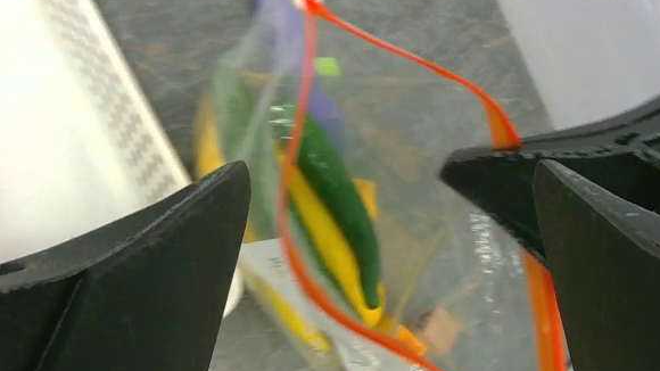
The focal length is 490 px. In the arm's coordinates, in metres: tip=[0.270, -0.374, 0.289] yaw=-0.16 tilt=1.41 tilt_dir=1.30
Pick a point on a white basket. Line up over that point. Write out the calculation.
White basket: at (40, 146)
Going straight down, the gripper lands at: (183, 293)
Offset right in the image ≈ -0.111 m
Offset up in the image ≈ 0.086 m
Image right, in the arm's axes = (cos(yaw), sin(yaw)) = (cos(-0.16), sin(-0.16)) = (0.987, -0.159)
Image up, in the arm's axes = (-sin(yaw), cos(yaw)) = (0.159, 0.987)
Move = offset right * image right + offset up * image up = -0.111 * (0.987, -0.159) + 0.086 * (0.159, 0.987) = (-0.096, 0.103) m
Target = tip + move = (0.270, -0.374) + (-0.096, 0.103) = (0.174, -0.271) m
Distance to move = sqrt((-0.096)^2 + 0.103^2) = 0.141 m
Lined up before the move (within 0.02 m)? 0.141 >= 0.02, so no
